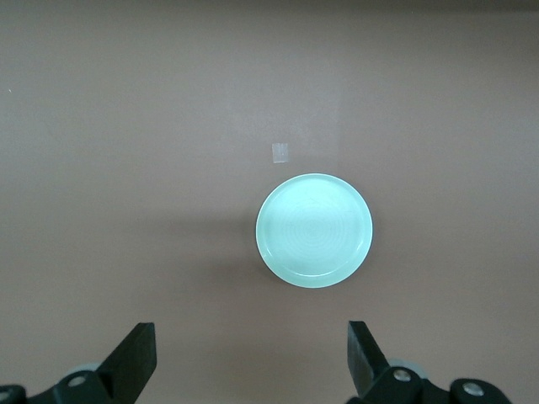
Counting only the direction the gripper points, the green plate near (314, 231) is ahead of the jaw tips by 37 centimetres.
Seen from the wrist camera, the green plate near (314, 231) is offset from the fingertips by 8 centimetres to the right.
